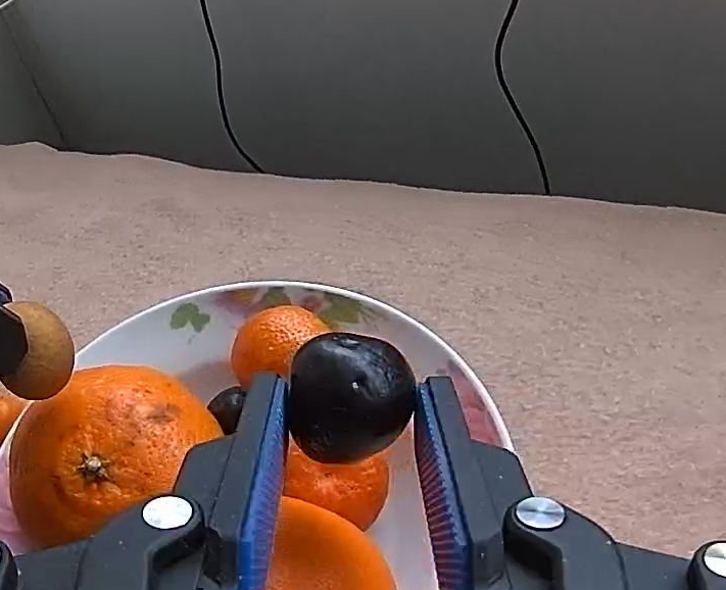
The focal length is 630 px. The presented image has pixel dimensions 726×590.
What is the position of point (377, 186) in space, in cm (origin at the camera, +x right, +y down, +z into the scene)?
(0.7, -5.4, 31.1)

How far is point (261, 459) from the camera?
0.310 ft

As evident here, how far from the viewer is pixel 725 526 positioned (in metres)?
0.169

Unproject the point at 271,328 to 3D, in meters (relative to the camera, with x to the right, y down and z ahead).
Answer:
(-0.028, 0.010, 0.193)

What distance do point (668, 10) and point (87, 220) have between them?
1.175 ft

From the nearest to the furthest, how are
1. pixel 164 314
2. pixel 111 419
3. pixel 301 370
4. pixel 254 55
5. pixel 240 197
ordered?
1. pixel 301 370
2. pixel 111 419
3. pixel 164 314
4. pixel 240 197
5. pixel 254 55

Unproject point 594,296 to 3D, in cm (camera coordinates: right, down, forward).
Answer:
(9.3, 0.2, 24.1)

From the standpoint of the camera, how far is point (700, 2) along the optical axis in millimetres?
297

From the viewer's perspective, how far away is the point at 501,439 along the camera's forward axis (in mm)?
175

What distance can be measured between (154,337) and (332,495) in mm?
100

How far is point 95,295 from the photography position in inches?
11.39

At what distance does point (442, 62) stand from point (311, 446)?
1.073 feet

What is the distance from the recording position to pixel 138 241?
31.2 centimetres

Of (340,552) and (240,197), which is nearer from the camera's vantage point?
(340,552)

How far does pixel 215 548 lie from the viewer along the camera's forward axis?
0.252 ft

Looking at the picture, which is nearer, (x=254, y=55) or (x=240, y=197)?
(x=240, y=197)

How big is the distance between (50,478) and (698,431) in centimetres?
20.6

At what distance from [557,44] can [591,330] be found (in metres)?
0.206

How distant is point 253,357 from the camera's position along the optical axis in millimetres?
193

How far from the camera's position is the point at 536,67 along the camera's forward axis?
366 millimetres

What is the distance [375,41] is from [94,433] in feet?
1.048

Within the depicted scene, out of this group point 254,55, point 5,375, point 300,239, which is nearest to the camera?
point 5,375

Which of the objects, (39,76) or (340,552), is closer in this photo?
(340,552)
